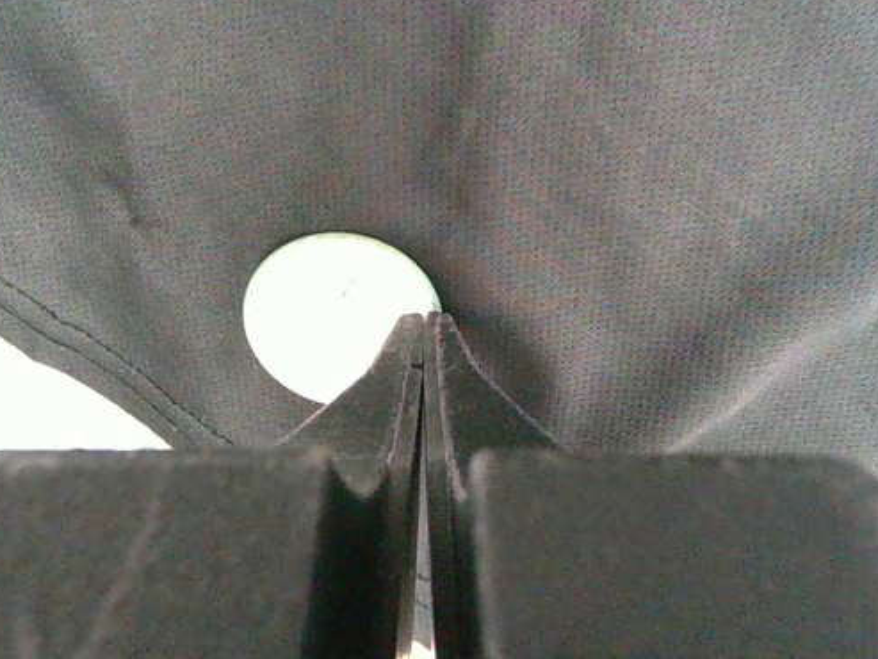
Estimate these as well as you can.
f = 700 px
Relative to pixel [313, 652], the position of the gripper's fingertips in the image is higher.
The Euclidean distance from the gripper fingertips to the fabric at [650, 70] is 6.8 cm.
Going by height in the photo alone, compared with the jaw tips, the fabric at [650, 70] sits higher.
